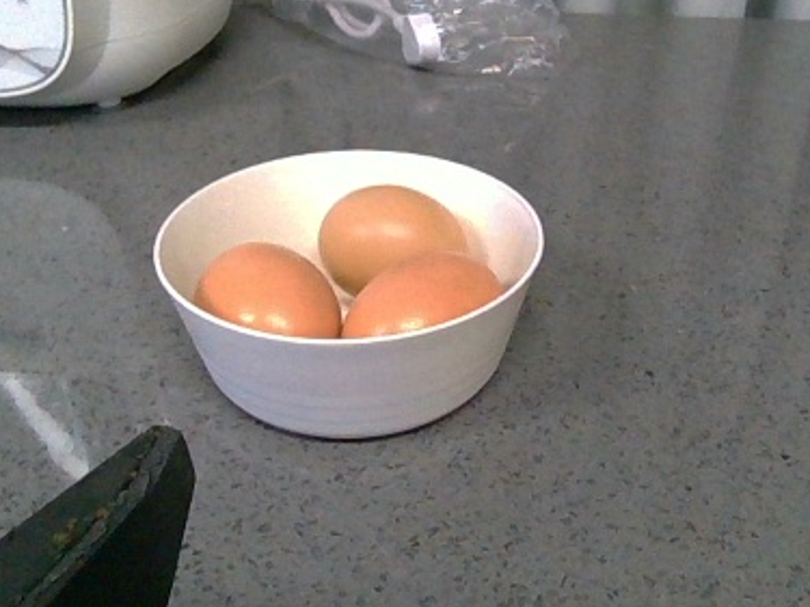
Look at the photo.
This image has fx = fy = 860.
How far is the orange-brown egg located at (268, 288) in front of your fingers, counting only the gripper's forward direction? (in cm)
Roughly 13.5 cm.
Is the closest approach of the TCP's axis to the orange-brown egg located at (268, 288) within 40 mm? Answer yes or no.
no
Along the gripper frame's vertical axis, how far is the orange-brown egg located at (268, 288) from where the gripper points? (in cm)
6.1 cm down.
